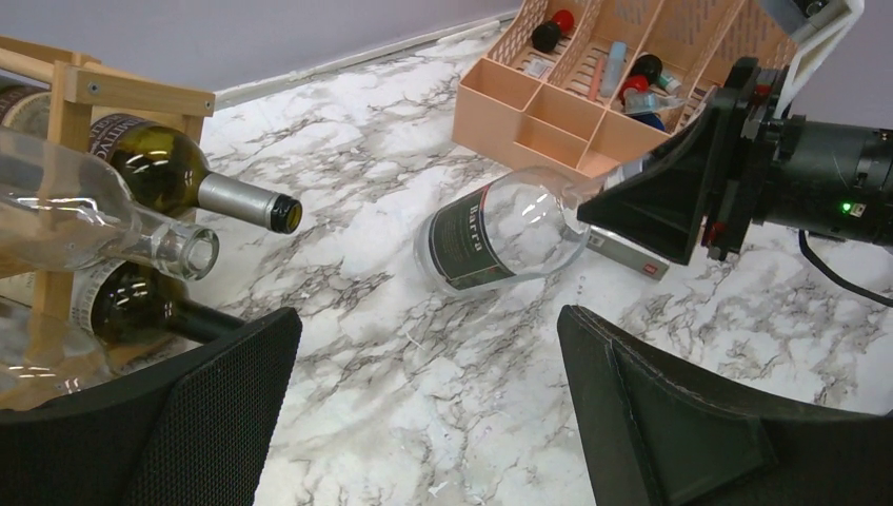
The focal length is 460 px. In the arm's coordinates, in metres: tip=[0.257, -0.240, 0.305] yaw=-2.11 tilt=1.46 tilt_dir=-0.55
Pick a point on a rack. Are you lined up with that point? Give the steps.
Rack: at (94, 90)
Going straight down, the gripper lands at: (408, 467)
Gap right in the image ≈ -0.207 m
Gap up in the image ≈ 0.176 m
Image right, in the arm's axes = (cos(yaw), sin(yaw)) = (cos(-2.11), sin(-2.11)) = (-0.513, -0.858)
Image up, in the arm's axes = (-sin(yaw), cos(yaw)) = (0.858, -0.513)
Move = gap right · image right + gap up · image up = -0.207 · (-0.513, -0.858) + 0.176 · (0.858, -0.513) = (0.257, 0.087) m
Goal = tip + move = (0.257, -0.240) + (0.257, 0.087) = (0.514, -0.153) m
Distance to move = √(0.257² + 0.087²) = 0.271 m
Lined up (within 0.02 m)? 0.271 ≥ 0.02, so no
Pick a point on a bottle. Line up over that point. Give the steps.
Bottle: at (73, 220)
Going straight down, the gripper lands at: (408, 467)
Gap right in the image ≈ -0.180 m
Gap up in the image ≈ 0.079 m
Image right, in the arm's axes = (cos(yaw), sin(yaw)) = (cos(-2.11), sin(-2.11)) = (-0.513, -0.858)
Image up, in the arm's axes = (-sin(yaw), cos(yaw)) = (0.858, -0.513)
Move = gap right · image right + gap up · image up = -0.180 · (-0.513, -0.858) + 0.079 · (0.858, -0.513) = (0.160, 0.114) m
Goal = tip + move = (0.257, -0.240) + (0.160, 0.114) = (0.417, -0.126) m
Distance to move = √(0.160² + 0.114²) = 0.196 m
Lined up to begin with (within 0.02 m)? 0.196 ≥ 0.02, so no
